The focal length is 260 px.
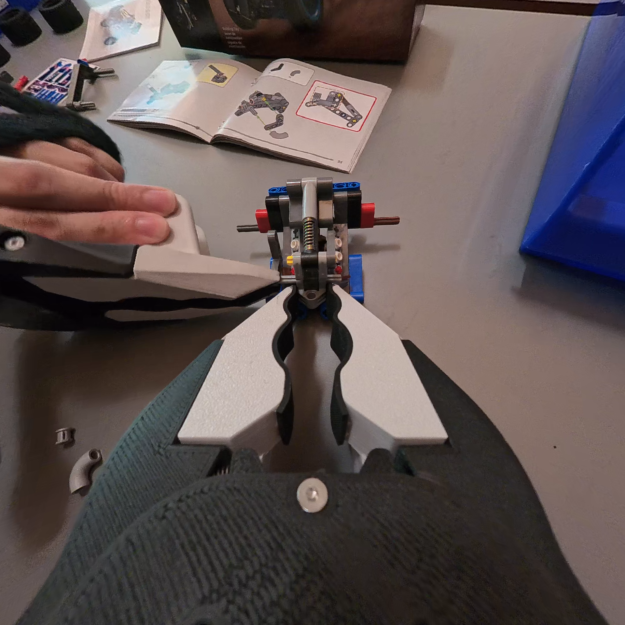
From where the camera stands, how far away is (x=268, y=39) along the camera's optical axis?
25.9cm

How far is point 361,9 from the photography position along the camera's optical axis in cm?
21.7

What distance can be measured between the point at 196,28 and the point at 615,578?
503 mm

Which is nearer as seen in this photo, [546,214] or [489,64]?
[546,214]

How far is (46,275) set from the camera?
104mm

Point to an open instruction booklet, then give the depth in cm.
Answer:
[256,107], 23.0 cm

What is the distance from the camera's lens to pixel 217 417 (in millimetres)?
68

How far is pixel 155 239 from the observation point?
122 millimetres

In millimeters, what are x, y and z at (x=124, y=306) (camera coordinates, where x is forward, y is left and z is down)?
(140, 101, -3)

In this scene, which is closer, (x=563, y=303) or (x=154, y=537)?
(x=154, y=537)

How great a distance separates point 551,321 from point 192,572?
0.189 meters

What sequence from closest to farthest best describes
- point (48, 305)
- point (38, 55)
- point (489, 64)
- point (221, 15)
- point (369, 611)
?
point (369, 611) → point (48, 305) → point (489, 64) → point (221, 15) → point (38, 55)

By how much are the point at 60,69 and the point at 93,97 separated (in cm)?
9.5

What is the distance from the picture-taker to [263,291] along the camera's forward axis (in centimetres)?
14.5

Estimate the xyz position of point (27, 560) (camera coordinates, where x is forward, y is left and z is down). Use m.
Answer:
(0.137, 0.149, 0.129)

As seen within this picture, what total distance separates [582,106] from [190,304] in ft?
0.816

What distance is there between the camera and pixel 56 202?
11.0 centimetres

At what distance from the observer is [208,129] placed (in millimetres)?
240
